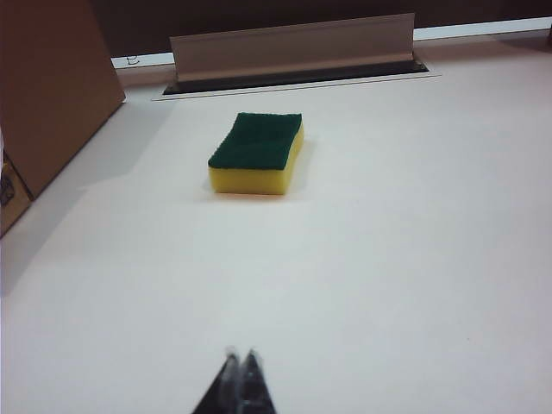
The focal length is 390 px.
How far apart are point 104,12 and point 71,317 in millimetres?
538

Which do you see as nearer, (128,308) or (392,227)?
(128,308)

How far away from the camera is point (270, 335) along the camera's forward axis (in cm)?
23.5

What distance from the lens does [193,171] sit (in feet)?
1.298

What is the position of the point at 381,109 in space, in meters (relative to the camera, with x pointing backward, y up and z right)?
(-0.469, 0.114, 0.120)

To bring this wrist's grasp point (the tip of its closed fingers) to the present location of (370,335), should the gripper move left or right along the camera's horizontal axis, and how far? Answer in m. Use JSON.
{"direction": "right", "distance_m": 0.061}

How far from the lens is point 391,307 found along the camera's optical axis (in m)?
0.244

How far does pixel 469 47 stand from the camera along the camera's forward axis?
622 millimetres

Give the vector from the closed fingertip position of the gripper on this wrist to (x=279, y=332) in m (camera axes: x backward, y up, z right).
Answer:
(-0.141, -0.039, 0.008)

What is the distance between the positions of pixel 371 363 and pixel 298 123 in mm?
251

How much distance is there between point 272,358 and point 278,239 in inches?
3.95

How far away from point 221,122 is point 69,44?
0.604 ft

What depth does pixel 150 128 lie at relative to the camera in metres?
0.483

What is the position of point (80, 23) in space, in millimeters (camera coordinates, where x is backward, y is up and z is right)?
(-460, 213, -234)

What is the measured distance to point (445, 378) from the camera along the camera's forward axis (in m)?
0.206

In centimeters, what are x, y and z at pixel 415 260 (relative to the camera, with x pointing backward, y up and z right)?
(-27.3, -3.8, 9.3)

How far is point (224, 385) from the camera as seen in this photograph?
0.083 meters

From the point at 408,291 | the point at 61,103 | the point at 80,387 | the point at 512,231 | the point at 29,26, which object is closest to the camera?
the point at 80,387

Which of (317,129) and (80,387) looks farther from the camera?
(317,129)

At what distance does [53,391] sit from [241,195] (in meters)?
0.198

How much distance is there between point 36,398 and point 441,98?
48.3cm

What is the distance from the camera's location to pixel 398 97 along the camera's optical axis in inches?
19.47

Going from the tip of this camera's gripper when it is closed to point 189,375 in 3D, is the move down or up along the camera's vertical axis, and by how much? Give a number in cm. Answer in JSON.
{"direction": "down", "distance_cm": 5.8}

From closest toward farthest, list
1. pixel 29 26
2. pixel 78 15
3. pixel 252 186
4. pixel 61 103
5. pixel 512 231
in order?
pixel 512 231 → pixel 252 186 → pixel 29 26 → pixel 61 103 → pixel 78 15

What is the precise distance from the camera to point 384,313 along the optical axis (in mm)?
241

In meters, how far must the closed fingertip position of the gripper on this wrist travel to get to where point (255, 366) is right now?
0.136
